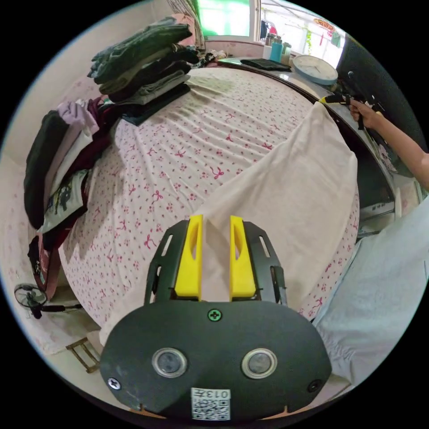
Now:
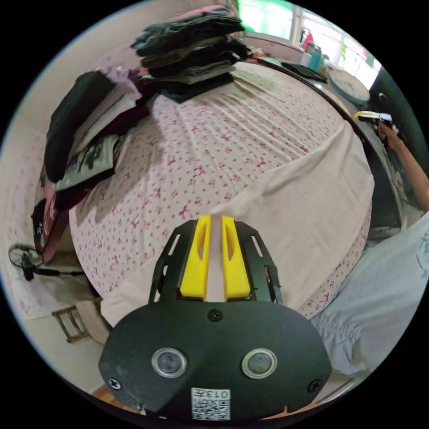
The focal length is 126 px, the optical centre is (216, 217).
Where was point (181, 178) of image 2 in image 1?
[141, 207]
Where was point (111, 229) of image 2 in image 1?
[93, 265]
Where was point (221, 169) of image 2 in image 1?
[177, 190]
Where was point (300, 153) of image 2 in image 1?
[263, 151]
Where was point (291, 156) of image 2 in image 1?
[252, 158]
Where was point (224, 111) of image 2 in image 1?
[178, 126]
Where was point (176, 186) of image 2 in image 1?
[138, 216]
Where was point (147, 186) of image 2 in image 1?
[114, 219]
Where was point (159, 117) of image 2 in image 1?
[120, 144]
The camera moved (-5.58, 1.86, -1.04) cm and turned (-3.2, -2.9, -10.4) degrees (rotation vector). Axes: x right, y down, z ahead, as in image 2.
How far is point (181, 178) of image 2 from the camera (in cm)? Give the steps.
In image 1: (141, 207)
Lens distortion: too large to triangulate
Estimated depth ≈ 22.7 cm
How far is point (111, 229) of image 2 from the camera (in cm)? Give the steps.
In image 1: (93, 265)
Lens distortion: too large to triangulate
Estimated depth ≈ 22.5 cm
